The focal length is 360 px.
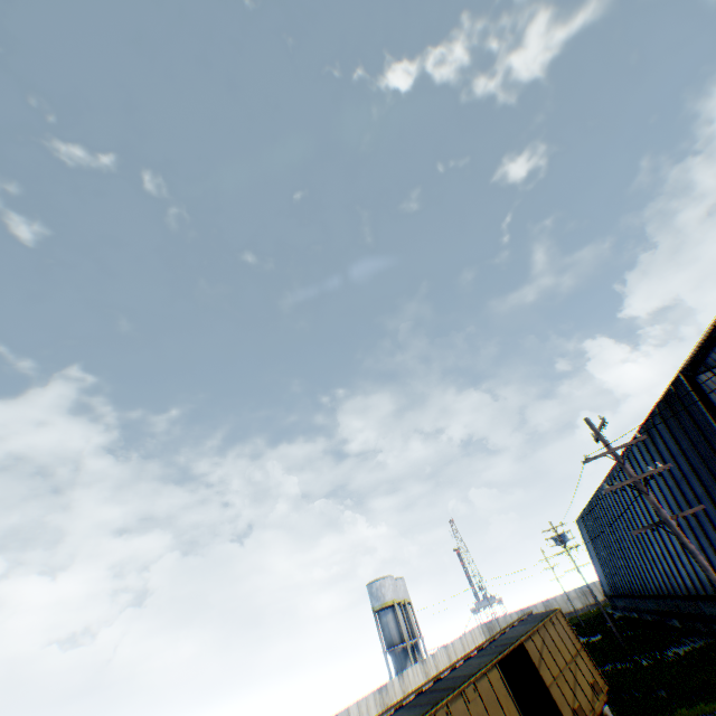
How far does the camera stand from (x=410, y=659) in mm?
44375

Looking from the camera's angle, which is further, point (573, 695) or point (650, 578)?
point (650, 578)

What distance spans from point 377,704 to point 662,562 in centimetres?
2383

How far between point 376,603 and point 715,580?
154ft

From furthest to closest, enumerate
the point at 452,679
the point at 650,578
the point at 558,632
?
the point at 650,578 → the point at 558,632 → the point at 452,679

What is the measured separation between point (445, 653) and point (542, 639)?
27.0 metres

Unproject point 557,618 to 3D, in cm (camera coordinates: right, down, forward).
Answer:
(991, 1291, 1777)

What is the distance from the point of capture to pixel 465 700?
1128 centimetres

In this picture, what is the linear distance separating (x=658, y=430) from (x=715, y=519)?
531 cm

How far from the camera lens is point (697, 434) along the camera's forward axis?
18.6m

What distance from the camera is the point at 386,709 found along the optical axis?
11039 mm

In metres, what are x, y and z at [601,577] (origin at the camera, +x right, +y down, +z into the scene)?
(33.43, 30.20, 49.19)

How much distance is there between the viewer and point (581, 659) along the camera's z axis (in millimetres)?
16688

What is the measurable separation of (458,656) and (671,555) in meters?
27.2

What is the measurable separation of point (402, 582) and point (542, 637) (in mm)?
44229

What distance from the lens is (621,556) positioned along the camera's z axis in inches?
1471

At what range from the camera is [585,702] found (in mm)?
14859

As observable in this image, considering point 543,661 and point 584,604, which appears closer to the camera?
point 543,661

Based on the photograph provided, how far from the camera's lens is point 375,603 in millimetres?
48469

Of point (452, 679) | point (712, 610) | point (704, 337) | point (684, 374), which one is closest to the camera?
point (452, 679)

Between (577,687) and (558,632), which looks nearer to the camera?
(577,687)

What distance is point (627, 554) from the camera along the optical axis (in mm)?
35250

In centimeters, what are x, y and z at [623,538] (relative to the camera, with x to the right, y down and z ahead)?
(2586, 1759, 3484)
